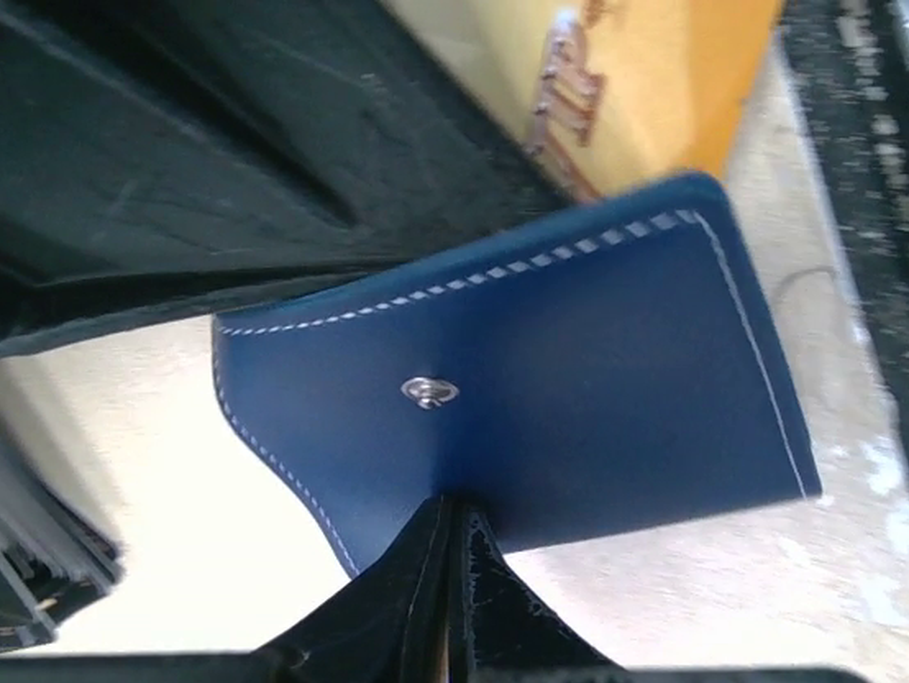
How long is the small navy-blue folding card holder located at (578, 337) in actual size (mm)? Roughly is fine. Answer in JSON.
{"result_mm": 94}
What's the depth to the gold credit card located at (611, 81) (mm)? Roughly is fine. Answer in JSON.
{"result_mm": 107}
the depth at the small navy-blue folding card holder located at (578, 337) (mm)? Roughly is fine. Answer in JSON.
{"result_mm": 110}
